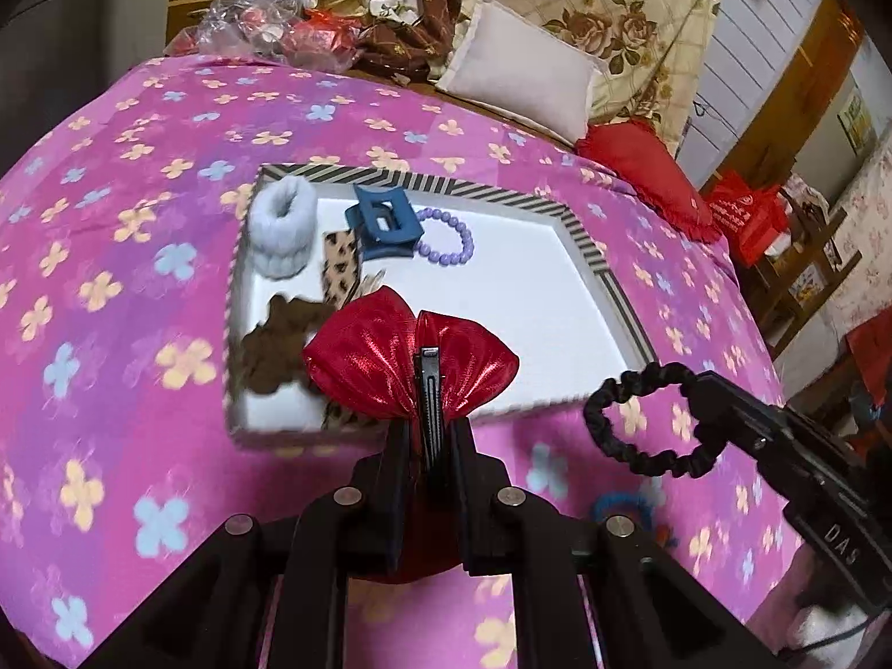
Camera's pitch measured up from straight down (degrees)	39°
